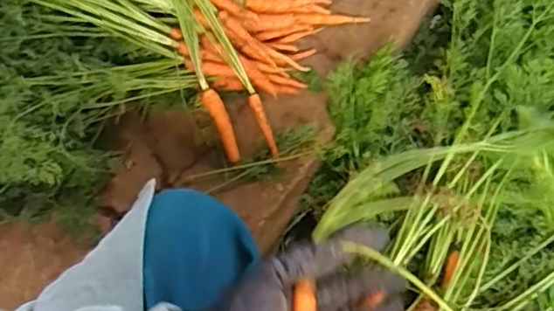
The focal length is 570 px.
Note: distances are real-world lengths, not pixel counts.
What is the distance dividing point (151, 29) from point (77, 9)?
0.09 metres

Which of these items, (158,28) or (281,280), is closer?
(281,280)

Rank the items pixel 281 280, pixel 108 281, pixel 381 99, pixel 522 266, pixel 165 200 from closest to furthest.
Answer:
pixel 281 280 < pixel 108 281 < pixel 165 200 < pixel 522 266 < pixel 381 99

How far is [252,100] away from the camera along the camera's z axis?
683 millimetres

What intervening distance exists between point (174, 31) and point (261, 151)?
0.591 feet

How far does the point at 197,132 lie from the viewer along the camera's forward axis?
0.71m

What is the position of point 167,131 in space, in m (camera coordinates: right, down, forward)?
(-0.137, -0.030, 0.719)

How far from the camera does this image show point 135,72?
68.8 centimetres

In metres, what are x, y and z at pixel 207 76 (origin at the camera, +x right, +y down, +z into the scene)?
(-0.085, -0.097, 0.705)

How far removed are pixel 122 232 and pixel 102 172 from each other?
13.4cm

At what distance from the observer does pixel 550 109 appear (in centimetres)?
64.3

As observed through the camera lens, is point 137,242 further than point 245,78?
No

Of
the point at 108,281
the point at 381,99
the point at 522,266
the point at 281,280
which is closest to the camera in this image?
the point at 281,280

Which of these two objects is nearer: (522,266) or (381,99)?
(522,266)

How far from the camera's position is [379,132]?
0.72 metres

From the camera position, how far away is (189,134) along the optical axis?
2.342 ft

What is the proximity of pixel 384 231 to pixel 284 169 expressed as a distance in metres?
0.15

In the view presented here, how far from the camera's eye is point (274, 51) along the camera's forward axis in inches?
28.78

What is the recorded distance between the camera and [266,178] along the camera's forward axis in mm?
680

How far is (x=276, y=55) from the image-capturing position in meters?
0.73

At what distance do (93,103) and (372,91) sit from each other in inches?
13.15

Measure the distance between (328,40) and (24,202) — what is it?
428 millimetres

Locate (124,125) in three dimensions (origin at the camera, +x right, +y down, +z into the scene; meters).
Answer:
(-0.188, -0.037, 0.708)
